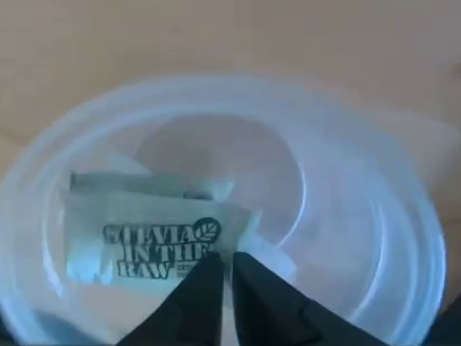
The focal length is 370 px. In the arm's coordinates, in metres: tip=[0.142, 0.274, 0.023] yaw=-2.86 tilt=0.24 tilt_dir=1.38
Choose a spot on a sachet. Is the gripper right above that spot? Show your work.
Sachet: pixel (146, 244)
Spot straight below the gripper: (233, 233)
Gap right in the image ≈ -0.027 m
Gap up in the image ≈ 0.001 m
Image right, in the arm's axes = (cos(yaw), sin(yaw)) = (cos(-2.86), sin(-2.86)) = (-0.961, -0.278)
Image up, in the arm's axes = (-sin(yaw), cos(yaw)) = (0.278, -0.961)
Move = gap right × image right + gap up × image up = -0.027 × (-0.961, -0.278) + 0.001 × (0.278, -0.961) = (0.026, 0.007) m
New position = tip + move = (0.142, 0.274) + (0.026, 0.007) = (0.168, 0.281) m
Distance to move = √(0.026² + 0.007²) = 0.027 m
Lined up (within 0.02 m)? 0.027 ≥ 0.02, so no
